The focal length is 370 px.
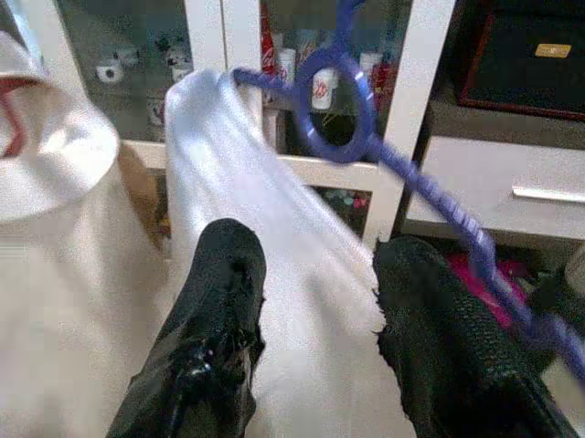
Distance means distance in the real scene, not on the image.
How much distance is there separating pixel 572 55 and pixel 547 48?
4.4cm

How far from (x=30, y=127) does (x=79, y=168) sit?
0.039 meters

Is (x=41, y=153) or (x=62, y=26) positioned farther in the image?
(x=62, y=26)

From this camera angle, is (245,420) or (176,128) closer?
(245,420)

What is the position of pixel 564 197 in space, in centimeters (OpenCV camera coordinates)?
(56.5, -3.8, 74.3)

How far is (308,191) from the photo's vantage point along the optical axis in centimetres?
17.3

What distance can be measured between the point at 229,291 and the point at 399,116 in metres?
0.689

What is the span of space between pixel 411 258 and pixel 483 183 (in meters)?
0.788

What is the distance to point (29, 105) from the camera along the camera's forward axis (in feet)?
0.691

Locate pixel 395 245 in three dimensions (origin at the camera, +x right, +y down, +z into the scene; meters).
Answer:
(0.026, 0.007, 0.090)

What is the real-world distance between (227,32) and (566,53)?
585mm

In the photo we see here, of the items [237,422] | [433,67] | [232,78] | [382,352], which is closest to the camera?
[237,422]

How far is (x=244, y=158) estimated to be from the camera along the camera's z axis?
20.1cm

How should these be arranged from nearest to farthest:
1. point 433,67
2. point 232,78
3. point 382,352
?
point 382,352
point 232,78
point 433,67

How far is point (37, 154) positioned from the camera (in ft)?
0.640

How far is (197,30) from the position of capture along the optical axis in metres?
0.639

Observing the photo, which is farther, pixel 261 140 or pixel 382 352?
pixel 261 140

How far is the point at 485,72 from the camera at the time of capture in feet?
2.202

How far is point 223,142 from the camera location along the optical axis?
0.208 metres

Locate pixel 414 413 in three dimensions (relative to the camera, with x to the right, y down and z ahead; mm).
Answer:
(24, 38, 70)

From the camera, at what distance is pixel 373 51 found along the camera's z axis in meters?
0.746

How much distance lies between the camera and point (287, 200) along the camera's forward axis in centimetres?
18.4

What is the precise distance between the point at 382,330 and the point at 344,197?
80.9 cm
